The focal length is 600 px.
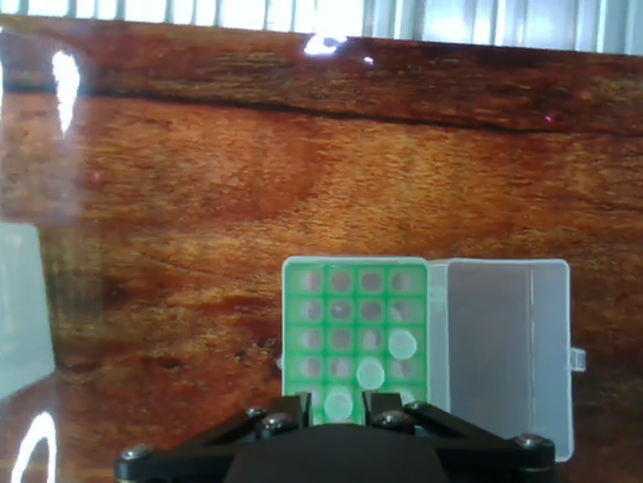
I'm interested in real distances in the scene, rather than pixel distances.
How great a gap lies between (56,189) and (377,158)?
0.854 ft

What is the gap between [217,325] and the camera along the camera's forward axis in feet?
1.622

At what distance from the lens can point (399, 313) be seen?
1.143ft

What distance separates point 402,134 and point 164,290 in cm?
23.0

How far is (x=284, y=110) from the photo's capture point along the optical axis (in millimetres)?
487

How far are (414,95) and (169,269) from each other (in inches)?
9.51

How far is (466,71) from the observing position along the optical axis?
47.7 centimetres

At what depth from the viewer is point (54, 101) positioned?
50.0cm

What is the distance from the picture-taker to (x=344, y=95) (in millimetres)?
484

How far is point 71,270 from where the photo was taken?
50.1cm

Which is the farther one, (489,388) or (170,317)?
(170,317)

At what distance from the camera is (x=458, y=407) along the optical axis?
1.550 feet

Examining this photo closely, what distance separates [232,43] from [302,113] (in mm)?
79

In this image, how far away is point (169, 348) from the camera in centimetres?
49.7

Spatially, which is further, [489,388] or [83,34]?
[83,34]

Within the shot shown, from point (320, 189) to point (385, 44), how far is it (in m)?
0.126

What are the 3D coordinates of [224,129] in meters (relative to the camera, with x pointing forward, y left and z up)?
(0.491, 0.078, 0.090)

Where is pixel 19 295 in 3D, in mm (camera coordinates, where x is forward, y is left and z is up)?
(464, 225, -40)

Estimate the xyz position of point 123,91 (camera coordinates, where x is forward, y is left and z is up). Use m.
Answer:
(0.496, 0.159, 0.121)

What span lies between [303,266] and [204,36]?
0.240 metres
